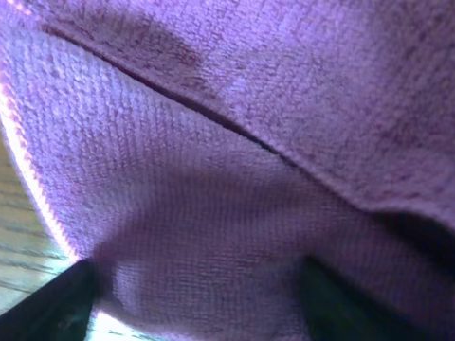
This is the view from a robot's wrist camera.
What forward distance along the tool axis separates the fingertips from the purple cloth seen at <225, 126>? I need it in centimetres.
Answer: 2.3 centimetres
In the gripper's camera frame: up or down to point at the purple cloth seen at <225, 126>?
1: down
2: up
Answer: 2
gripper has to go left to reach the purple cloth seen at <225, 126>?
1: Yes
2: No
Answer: 2
